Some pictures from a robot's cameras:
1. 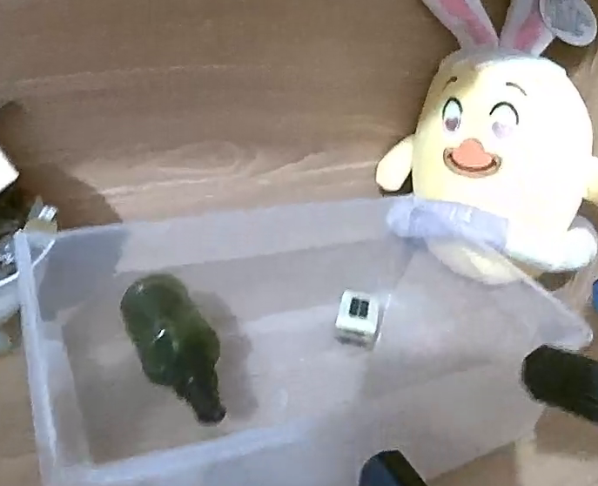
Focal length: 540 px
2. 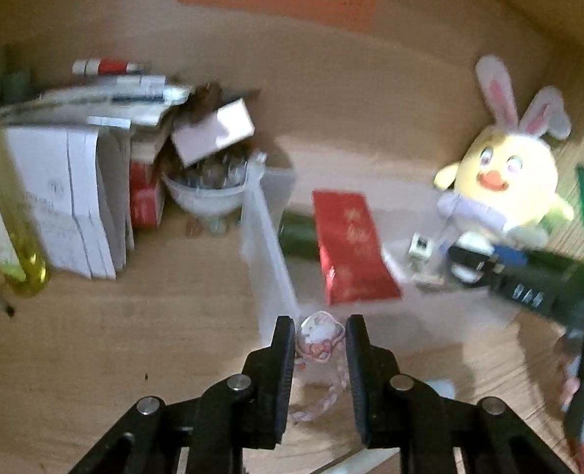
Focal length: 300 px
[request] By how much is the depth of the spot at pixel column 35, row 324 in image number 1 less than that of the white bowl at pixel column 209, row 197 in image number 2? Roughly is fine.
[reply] 8 cm
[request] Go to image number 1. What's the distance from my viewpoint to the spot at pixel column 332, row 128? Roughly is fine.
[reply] 43 cm
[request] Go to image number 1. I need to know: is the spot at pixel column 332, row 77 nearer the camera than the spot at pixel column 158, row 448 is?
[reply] no
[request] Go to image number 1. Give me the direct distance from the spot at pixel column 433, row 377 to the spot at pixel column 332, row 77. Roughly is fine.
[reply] 23 cm
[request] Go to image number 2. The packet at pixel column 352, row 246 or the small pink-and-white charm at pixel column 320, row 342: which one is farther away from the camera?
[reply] the packet
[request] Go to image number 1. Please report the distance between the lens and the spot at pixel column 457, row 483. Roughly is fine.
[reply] 26 cm
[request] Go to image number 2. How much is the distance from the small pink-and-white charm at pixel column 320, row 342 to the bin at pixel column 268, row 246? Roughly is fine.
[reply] 7 cm
